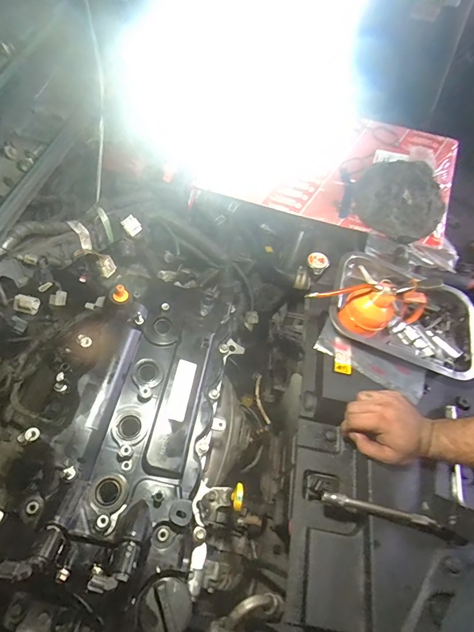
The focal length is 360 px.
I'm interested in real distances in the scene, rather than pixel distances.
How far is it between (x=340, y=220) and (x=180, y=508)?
0.636 m

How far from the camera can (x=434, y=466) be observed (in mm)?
530

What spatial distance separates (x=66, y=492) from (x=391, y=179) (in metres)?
0.818

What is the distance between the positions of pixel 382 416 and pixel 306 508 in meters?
0.169

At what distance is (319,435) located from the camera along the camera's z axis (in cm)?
56.8

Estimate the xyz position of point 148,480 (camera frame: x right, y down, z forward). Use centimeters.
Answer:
(-11.0, 20.6, 45.3)

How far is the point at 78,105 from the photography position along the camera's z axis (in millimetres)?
634

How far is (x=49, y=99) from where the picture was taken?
609 millimetres

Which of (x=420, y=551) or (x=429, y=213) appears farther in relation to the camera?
(x=429, y=213)

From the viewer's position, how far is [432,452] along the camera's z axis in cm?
49.0

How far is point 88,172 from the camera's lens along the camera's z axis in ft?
2.180

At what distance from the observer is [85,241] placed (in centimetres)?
60.0

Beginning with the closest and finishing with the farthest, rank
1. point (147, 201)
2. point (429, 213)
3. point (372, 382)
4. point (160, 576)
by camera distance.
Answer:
point (160, 576) → point (372, 382) → point (147, 201) → point (429, 213)

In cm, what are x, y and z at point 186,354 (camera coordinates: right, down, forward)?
(-7.6, 5.8, 54.7)

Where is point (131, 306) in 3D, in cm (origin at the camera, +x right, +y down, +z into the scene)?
(-16.4, -1.4, 56.3)

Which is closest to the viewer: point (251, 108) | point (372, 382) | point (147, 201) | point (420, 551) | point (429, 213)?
point (420, 551)

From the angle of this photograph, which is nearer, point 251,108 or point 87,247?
point 87,247

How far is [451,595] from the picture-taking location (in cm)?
44.2

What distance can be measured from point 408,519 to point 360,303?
0.306m

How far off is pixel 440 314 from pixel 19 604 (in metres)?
0.766

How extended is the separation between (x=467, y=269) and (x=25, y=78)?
60.50 inches

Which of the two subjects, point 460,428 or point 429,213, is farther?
point 429,213

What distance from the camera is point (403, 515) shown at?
1.544 feet
